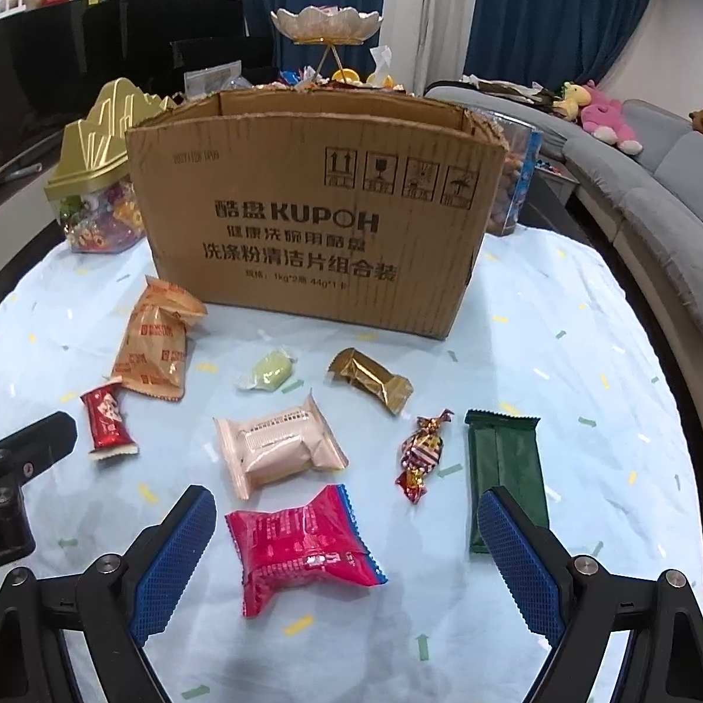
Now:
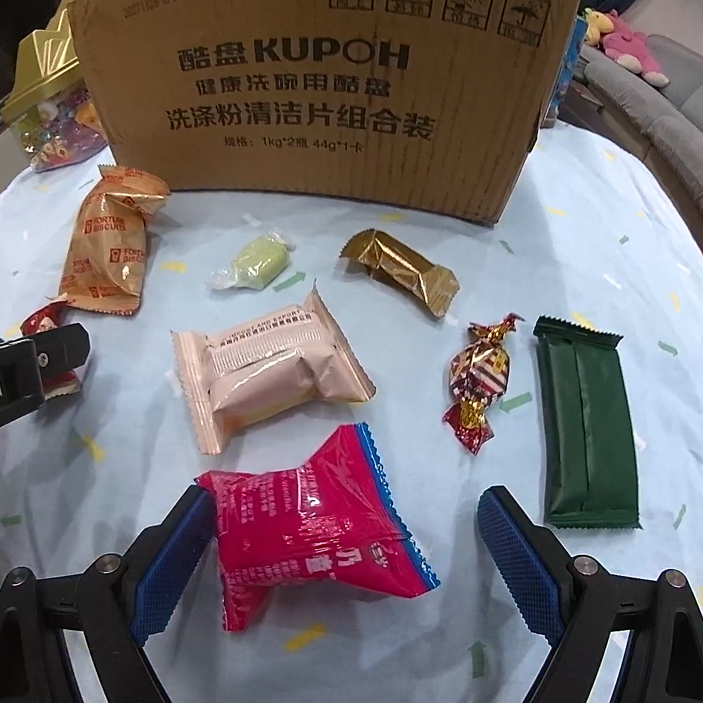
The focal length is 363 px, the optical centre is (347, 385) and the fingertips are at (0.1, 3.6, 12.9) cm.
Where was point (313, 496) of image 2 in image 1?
[313, 523]
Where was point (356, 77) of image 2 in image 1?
[342, 237]
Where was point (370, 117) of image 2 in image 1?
[351, 265]
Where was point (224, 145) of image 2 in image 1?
[245, 275]
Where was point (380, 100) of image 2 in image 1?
[358, 254]
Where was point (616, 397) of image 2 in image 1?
[530, 464]
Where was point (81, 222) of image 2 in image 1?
[137, 324]
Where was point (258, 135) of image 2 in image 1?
[271, 271]
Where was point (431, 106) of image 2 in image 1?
[394, 258]
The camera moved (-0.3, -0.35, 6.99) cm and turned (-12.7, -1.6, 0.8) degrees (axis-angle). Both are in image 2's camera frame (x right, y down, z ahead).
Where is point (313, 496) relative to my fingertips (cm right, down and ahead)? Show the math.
In image 1: (313, 523)
Lens distortion: too large to triangulate
Depth ~ 9.2 cm
Right of the camera = (x - centre x) * depth / focal length = (313 - 347) * 9.2 / 363 = -0.9 cm
Down from the camera = (y - centre y) * depth / focal length = (496 - 385) * 9.2 / 363 = 2.8 cm
From the fingertips = (right, down, depth) - fingertips = (-0.9, 2.8, 9.2) - (0.1, 3.6, 12.9) = (-1.0, -0.8, -3.7) cm
Between the fingers? maybe
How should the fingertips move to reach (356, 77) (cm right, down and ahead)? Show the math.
In image 1: (342, 237)
Lens distortion: too large to triangulate
Depth ~ 11.1 cm
Right of the camera ~ 0.4 cm
Down from the camera ~ -12.8 cm
From the fingertips = (right, down, depth) - fingertips = (0.4, -12.8, 11.1) - (0.1, 3.6, 12.9) = (0.3, -16.4, -1.8) cm
Between the fingers? no
